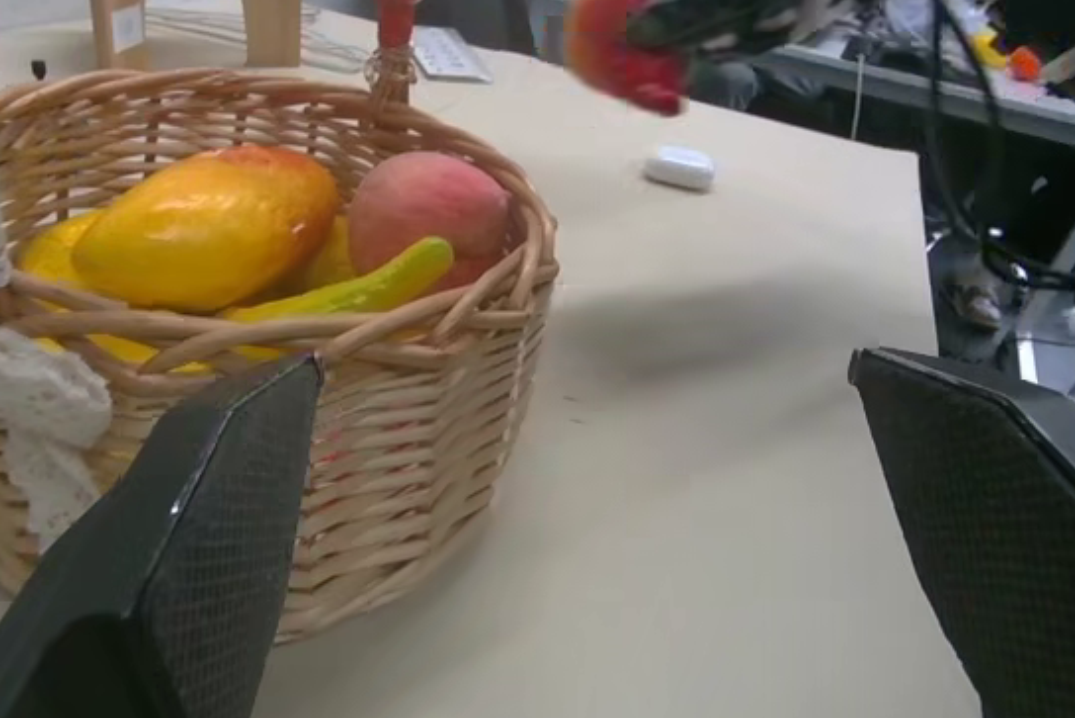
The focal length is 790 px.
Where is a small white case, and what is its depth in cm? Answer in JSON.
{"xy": [678, 169], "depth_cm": 59.0}
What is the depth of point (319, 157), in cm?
34.8
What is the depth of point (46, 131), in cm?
27.8
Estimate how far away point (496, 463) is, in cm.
25.7
